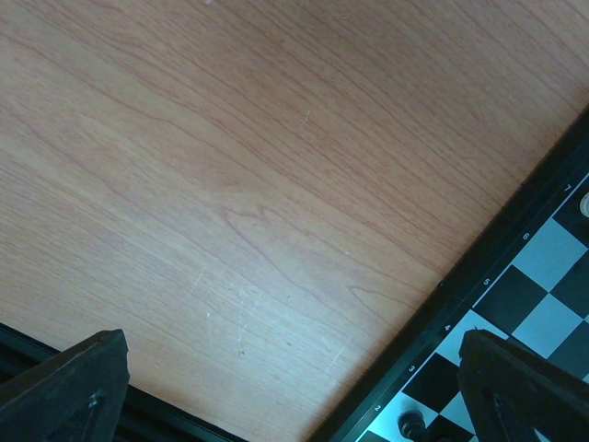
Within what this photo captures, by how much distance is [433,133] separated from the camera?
18.9cm

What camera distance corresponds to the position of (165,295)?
7.81 inches

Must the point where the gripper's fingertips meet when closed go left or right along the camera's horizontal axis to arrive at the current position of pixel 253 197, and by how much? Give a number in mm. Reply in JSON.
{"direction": "left", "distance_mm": 20}

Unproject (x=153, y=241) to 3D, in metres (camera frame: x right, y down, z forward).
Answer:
(-0.073, 0.010, 0.190)

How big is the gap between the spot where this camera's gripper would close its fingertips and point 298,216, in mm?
106

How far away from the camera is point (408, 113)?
0.607ft

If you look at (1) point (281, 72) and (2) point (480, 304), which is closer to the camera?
(1) point (281, 72)

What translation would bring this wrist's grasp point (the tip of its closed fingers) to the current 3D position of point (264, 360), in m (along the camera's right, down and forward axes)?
(-0.017, 0.048, 0.120)

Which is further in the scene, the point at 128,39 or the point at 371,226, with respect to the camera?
the point at 371,226

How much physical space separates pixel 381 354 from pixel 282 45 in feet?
0.60

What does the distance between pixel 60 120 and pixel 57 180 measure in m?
0.03

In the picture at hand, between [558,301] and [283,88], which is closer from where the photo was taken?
[283,88]

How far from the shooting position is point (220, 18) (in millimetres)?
166

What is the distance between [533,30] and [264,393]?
249 mm

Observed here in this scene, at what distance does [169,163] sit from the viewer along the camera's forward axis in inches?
7.12

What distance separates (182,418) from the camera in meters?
0.22

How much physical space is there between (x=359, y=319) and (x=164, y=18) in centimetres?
18.7

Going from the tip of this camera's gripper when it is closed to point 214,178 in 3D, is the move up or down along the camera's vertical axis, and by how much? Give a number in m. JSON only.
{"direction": "up", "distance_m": 0.057}

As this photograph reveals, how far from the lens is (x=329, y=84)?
0.18 m

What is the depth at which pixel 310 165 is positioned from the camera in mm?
188

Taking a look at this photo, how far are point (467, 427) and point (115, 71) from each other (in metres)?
0.28

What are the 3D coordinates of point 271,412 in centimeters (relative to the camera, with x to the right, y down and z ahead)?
(-1.3, 11.9, 22.5)

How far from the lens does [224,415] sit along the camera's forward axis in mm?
223

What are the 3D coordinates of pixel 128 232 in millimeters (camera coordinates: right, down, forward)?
(-85, 5, 188)

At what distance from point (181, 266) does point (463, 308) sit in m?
0.16
